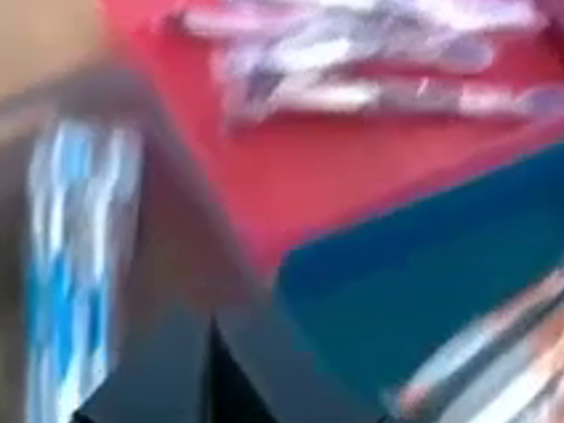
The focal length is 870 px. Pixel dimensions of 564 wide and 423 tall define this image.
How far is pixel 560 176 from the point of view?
0.470 metres

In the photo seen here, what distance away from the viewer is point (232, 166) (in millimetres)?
466

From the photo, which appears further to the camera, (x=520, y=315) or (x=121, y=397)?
(x=520, y=315)

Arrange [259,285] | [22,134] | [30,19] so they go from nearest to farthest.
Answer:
[259,285], [22,134], [30,19]

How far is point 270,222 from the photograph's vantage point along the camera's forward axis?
0.457 m

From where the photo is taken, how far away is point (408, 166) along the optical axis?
1.593 ft

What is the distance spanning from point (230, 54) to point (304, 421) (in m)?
0.396

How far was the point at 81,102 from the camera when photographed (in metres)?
0.393

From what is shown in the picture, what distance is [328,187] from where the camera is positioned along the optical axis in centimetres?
47.1

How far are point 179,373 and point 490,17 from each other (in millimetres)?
457

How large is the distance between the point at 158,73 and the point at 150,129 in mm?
102

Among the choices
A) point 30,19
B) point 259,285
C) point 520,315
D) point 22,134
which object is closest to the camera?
point 259,285

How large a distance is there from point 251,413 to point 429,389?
35.4 centimetres

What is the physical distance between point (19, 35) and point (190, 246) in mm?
170

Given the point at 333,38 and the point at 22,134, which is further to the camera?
the point at 333,38

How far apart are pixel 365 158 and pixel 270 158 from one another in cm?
5.2

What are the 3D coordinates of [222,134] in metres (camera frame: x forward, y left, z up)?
(0.472, 0.034, 0.042)

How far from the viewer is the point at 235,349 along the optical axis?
9.2 cm

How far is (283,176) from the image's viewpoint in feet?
1.538

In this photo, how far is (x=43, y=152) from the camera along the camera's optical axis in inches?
15.49

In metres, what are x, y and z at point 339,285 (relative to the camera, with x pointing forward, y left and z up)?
(0.443, -0.027, -0.037)

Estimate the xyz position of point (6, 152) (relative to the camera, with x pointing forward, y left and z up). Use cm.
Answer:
(40.4, 13.3, 2.8)

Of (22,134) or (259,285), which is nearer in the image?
(259,285)
